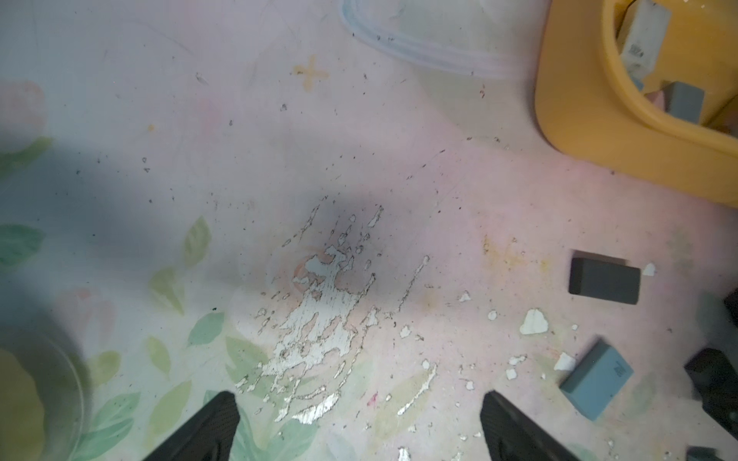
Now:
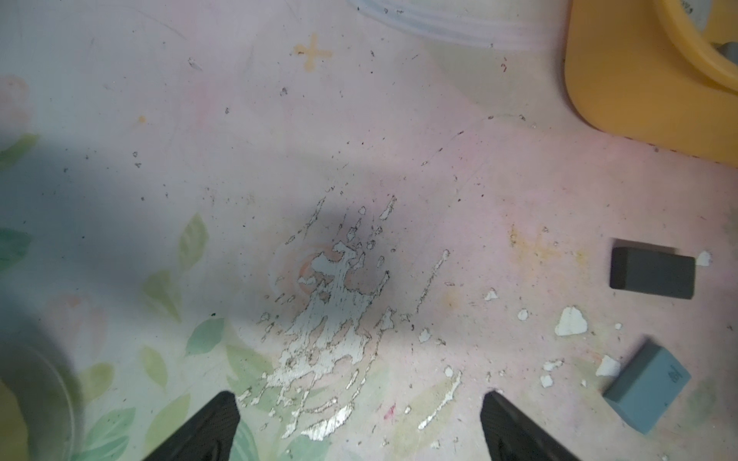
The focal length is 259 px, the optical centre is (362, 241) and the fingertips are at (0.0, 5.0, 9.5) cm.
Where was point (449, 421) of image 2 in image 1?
[424, 408]
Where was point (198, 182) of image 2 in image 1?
[202, 187]
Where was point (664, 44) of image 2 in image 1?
[609, 91]
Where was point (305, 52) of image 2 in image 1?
[304, 72]
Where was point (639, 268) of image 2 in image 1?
[593, 276]
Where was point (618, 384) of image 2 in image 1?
[573, 377]
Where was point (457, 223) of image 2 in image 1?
[437, 232]
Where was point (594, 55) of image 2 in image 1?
[557, 91]
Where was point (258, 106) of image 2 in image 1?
[260, 120]
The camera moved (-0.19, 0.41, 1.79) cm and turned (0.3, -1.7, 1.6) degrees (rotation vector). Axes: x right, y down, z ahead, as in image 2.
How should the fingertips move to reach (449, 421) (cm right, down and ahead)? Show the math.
Same point in image 1: (424, 408)
Lens distortion: small
With the camera's turn undone = (424, 408) rotated by (-0.3, 1.7, -1.6) degrees = (437, 409)
Parallax in x = 437 − 449 = -12 px
Pixels from centre = 437 − 362 = 75 px
Depth = (focal length × move right − pixels from centre × move ahead) / parallax = (259 × (-0.19) − 75 × 1.79) / (-12) = (-49.21 − 134.25) / (-12) = -183.46 / (-12) = 15.3 cm
Right of the camera ≈ 5.1 cm
Down from the camera ≈ 10.0 cm
From the fingertips = (right, down, depth) − fingertips = (5.1, 10.0, 15.3) − (0.0, 5.0, 9.5) = (5.1, 5.0, 5.8) cm
Would closing now pinch that exact spot? no
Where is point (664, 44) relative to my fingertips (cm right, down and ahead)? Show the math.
Same point in image 1: (609, 91)
Lens distortion: small
With the camera's turn undone = (609, 91) rotated by (-0.3, 1.7, -1.6) degrees = (619, 81)
Parallax in x = 619 − 664 = -45 px
Pixels from centre = 619 − 362 = 257 px
Depth = (focal length × move right − pixels from centre × move ahead) / parallax = (259 × (-0.19) − 257 × 1.79) / (-45) = (-49.21 − 460.03) / (-45) = -509.24 / (-45) = 11.3 cm
Right of the camera ≈ 13.2 cm
Down from the camera ≈ -8.1 cm
From the fingertips = (right, down, depth) − fingertips = (13.2, -8.1, 11.3) − (0.0, 5.0, 9.5) = (13.2, -13.1, 1.8) cm
Would closing now pinch that exact spot? no
